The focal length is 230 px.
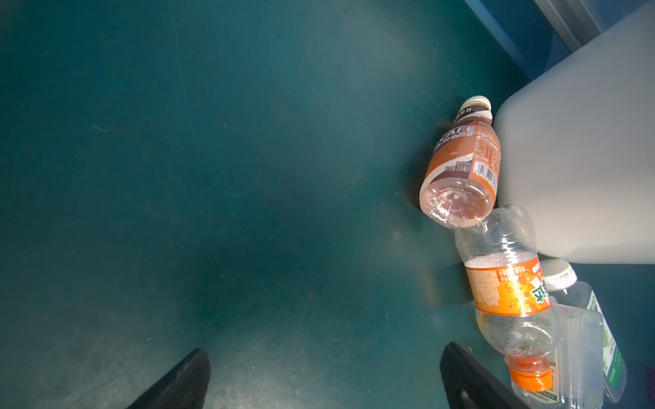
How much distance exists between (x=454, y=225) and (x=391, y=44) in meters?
0.19

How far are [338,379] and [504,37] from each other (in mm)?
496

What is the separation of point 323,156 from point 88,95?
0.15 meters

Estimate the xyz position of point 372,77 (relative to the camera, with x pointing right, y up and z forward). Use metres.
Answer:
(0.049, 0.131, 0.227)

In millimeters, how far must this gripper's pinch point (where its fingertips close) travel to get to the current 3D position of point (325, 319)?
78

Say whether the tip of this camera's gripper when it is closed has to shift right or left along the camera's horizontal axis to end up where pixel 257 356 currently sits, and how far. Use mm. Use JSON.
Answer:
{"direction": "left", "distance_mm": 41}

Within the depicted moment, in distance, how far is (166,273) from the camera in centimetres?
13.4

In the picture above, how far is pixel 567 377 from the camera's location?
8.16 inches

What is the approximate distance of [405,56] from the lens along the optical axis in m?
0.25

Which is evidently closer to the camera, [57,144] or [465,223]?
[57,144]

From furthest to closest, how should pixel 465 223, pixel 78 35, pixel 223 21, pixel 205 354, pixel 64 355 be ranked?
pixel 465 223 → pixel 223 21 → pixel 78 35 → pixel 64 355 → pixel 205 354

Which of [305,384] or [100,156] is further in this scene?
[305,384]

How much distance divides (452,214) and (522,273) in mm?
74

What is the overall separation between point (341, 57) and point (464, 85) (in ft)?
0.60

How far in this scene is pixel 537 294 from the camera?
19.3cm

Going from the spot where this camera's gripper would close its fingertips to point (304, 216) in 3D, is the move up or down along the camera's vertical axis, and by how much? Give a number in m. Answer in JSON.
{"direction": "up", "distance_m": 0.052}

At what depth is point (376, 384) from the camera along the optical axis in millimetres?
179

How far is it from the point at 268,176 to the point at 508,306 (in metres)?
0.23

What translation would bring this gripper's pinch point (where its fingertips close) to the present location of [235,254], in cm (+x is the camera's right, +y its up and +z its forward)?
(-5.7, 2.8, 5.7)

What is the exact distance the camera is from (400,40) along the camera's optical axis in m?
0.26

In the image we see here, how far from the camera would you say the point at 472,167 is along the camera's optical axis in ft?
0.58

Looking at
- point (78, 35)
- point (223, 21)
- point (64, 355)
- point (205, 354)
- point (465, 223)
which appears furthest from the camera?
point (465, 223)

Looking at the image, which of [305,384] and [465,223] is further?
[465,223]

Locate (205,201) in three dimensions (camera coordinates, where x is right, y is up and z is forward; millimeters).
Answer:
(-76, 10, 149)

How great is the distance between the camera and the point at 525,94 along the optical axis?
0.850ft

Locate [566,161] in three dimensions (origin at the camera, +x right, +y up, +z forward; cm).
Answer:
(23.1, 5.0, 21.6)

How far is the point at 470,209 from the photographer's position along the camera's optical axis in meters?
0.19
